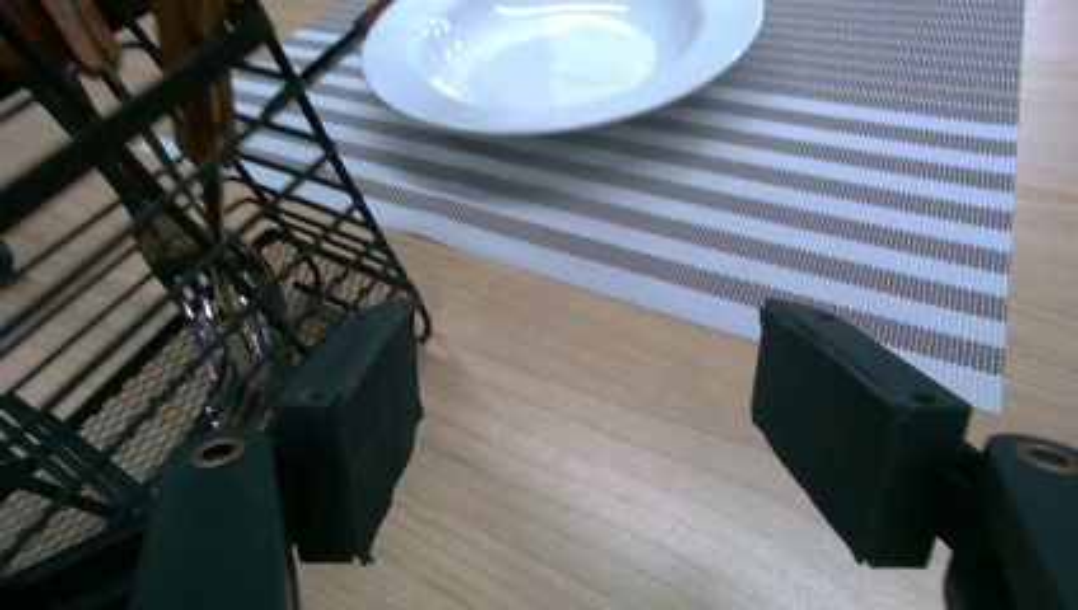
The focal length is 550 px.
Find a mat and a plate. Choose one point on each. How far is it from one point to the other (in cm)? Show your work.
Mat: pixel (863, 163), depth ~ 24.2 cm
Plate: pixel (560, 59), depth ~ 31.9 cm
Gap across the image ~ 15.3 cm
Depth gap = 31.9 - 24.2 = 7.7 cm
Straight-line distance = sqrt(gap across the image**2 + depth gap**2) = sqrt(15.3**2 + 7.7**2) = 17.1 cm
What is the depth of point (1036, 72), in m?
0.262
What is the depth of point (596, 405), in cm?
19.3
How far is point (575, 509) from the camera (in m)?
0.173
